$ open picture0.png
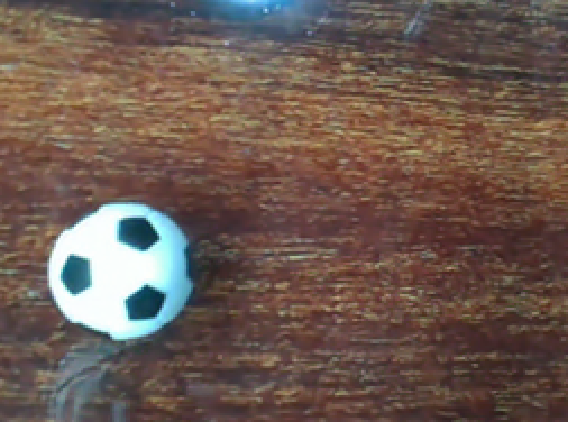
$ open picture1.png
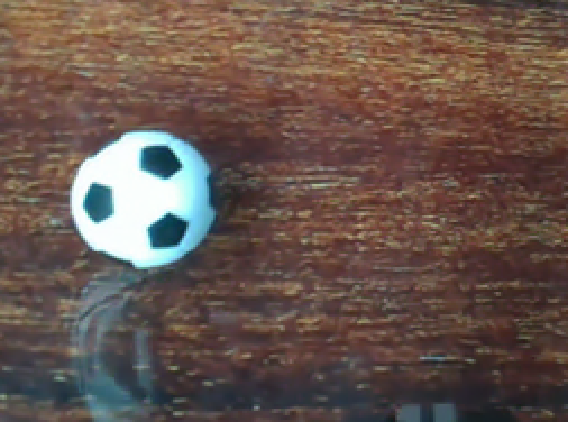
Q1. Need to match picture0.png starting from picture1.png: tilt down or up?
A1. up

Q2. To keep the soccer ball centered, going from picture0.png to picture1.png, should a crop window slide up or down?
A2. up

